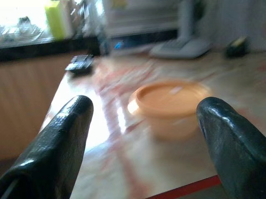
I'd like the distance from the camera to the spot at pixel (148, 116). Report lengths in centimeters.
23.6 cm.
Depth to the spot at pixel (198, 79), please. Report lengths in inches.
19.0 in.
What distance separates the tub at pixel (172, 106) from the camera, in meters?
0.263 m.
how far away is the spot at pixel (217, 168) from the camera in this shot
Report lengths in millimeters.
80 mm.
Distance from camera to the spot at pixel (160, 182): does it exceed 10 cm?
Yes.
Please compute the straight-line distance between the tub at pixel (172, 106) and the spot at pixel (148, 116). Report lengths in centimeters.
5.0 cm.
